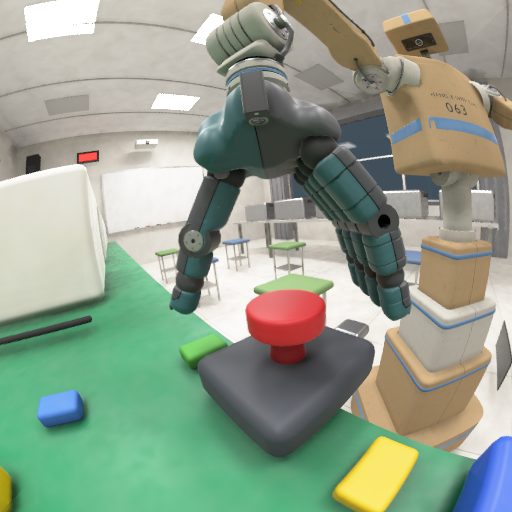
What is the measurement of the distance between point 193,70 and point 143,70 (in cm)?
86.2

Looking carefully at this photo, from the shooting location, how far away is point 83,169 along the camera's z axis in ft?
1.44

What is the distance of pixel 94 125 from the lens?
3509mm

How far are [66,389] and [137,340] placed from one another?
15.6cm

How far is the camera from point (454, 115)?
29.7 centimetres

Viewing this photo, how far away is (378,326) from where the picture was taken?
1490 mm

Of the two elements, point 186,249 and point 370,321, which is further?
point 370,321

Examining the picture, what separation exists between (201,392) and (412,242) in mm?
5165

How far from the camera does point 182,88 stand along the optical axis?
3220 mm

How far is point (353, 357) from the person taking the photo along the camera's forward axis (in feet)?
0.57

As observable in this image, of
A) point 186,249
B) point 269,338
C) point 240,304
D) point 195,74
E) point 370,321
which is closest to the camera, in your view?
point 269,338

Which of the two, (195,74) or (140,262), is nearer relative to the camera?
(195,74)

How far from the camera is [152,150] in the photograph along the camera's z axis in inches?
195.66

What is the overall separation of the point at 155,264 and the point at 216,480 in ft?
18.03

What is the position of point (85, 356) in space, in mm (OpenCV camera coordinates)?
(-280, 165, 259)

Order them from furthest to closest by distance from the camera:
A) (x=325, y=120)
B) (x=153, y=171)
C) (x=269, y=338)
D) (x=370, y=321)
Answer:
(x=153, y=171), (x=370, y=321), (x=269, y=338), (x=325, y=120)

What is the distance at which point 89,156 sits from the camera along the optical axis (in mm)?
3902

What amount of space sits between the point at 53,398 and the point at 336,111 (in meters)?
5.93

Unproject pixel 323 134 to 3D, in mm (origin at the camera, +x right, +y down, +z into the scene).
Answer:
(42, -76, 119)

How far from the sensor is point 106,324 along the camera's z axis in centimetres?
37.7

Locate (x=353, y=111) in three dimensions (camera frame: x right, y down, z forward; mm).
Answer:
(2235, -3313, 3944)

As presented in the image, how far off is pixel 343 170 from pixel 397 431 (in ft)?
2.81

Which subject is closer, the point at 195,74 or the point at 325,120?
the point at 325,120
